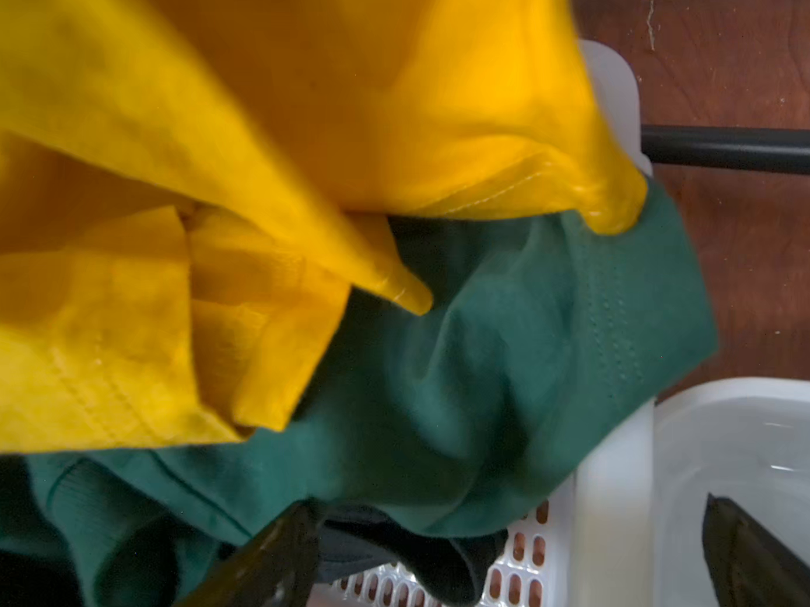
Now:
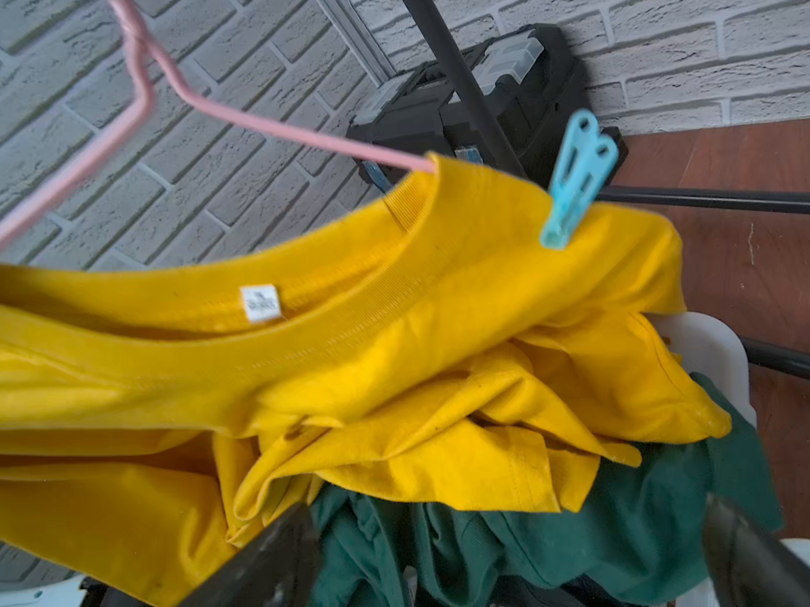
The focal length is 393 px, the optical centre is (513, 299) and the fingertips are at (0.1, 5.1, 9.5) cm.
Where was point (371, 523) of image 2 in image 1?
out of view
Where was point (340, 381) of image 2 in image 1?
out of view
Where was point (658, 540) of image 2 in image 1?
[477, 425]
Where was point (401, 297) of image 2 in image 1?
out of view
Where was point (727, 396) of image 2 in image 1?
[617, 142]
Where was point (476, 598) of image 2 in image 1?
out of view
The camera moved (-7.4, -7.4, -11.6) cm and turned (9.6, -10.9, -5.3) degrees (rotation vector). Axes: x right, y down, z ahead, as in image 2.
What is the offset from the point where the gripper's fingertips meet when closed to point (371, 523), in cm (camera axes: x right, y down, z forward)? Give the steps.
Same point in image 1: out of view, so can't triangulate
Depth by eye ~ 25.4 cm
Right of the camera ~ -9.2 cm
Down from the camera ~ 13.6 cm
From the fingertips = (right, down, depth) - fingertips = (-9.2, 13.6, 25.4) - (0.1, 5.1, 9.5) = (-9.3, 8.5, 15.9) cm
Between the fingers? no
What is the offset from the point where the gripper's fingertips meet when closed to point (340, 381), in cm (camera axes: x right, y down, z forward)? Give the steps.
Same point in image 1: out of view, so can't triangulate
Depth by eye ~ 19.1 cm
Right of the camera ~ -8.4 cm
Down from the camera ~ 3.7 cm
From the fingertips = (right, down, depth) - fingertips = (-8.4, 3.7, 19.1) - (0.1, 5.1, 9.5) = (-8.5, -1.4, 9.6) cm
Between the fingers? no
